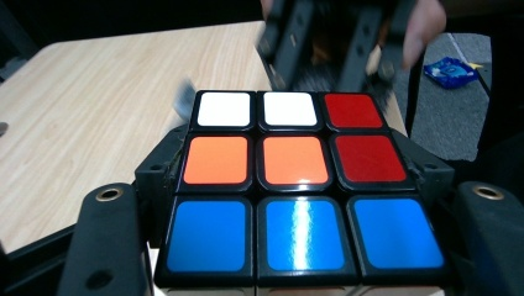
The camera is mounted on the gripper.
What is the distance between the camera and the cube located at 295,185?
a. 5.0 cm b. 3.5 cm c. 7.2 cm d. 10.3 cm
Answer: c.
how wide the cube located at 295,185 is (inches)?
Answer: 0.8 in
